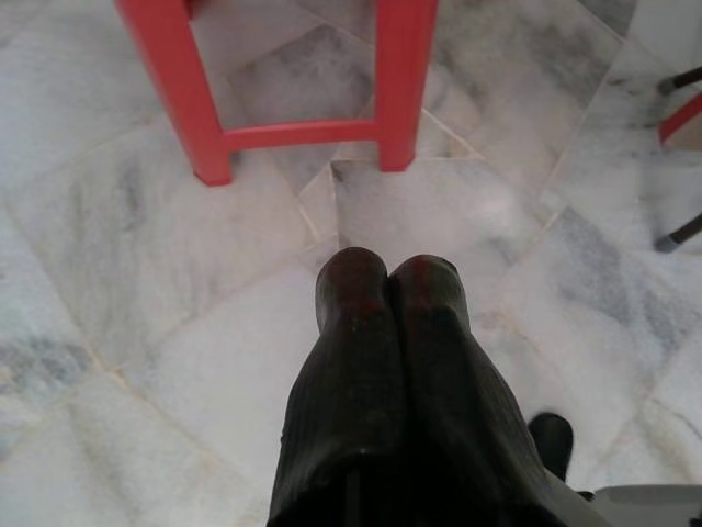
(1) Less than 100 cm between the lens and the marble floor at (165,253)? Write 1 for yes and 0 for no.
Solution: 1
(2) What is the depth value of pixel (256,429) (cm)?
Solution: 63.3 cm
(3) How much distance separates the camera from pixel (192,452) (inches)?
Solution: 24.6 in
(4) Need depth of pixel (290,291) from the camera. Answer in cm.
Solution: 66.6 cm
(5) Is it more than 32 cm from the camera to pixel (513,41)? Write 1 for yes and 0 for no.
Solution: 1
